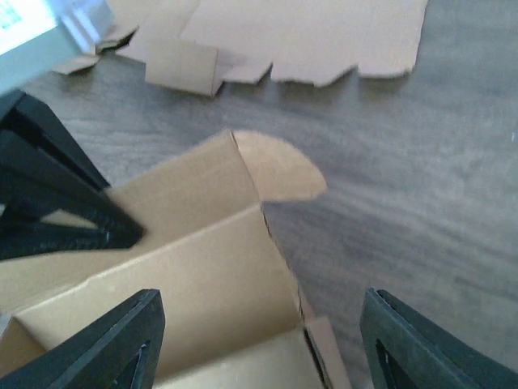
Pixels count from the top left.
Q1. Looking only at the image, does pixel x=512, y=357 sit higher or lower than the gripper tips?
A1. Lower.

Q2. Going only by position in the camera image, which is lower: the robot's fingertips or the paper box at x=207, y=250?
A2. The robot's fingertips.

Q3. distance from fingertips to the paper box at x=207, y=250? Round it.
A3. Roughly 4 in.

